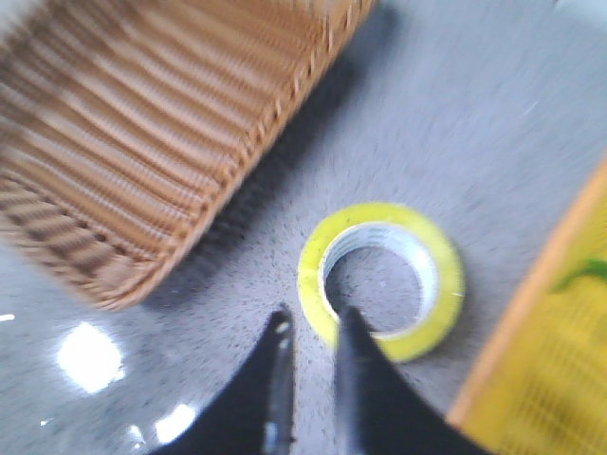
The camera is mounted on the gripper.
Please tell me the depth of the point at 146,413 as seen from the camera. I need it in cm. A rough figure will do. 34
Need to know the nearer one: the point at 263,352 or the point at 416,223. point at 263,352
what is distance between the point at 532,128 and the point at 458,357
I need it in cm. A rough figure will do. 21
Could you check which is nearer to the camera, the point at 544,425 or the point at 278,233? point at 544,425
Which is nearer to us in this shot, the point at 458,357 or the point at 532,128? point at 458,357
